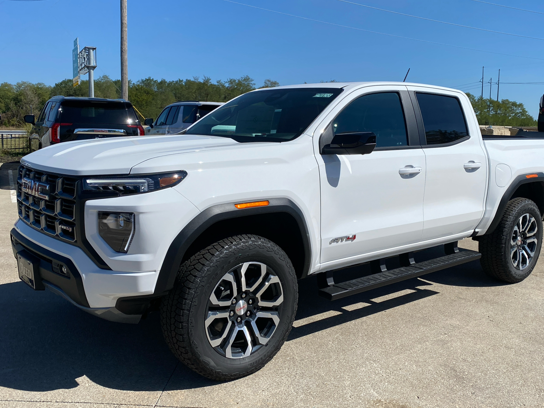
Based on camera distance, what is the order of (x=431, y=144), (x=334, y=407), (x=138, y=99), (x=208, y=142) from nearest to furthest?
(x=334, y=407) → (x=208, y=142) → (x=431, y=144) → (x=138, y=99)

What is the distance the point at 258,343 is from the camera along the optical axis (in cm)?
344

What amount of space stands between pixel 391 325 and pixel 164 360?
1.78m

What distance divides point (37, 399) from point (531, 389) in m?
2.92

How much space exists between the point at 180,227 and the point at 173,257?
173mm

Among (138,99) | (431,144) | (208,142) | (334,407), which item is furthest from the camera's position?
(138,99)

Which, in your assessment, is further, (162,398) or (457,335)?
(457,335)

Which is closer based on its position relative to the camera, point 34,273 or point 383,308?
point 34,273

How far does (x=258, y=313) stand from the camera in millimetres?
3394

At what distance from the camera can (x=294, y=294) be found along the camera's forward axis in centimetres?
354

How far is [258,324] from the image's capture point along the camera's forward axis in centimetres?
353

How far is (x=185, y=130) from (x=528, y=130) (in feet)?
77.7

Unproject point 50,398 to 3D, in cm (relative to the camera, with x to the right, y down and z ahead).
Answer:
(-127, 112, 313)

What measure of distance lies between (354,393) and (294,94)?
2.32m

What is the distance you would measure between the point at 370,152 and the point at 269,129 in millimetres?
807

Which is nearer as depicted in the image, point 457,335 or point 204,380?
point 204,380

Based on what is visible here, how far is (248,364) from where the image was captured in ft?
11.0

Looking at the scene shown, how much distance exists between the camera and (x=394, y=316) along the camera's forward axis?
176 inches

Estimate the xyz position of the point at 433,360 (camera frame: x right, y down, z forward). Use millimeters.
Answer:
(1100, 1062, 3663)

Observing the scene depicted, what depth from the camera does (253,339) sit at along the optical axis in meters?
3.41

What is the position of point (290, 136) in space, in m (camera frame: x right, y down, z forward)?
(0.13, -0.47, 3.74)

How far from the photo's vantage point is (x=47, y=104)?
1206cm

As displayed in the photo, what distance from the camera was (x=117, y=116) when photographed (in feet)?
34.1
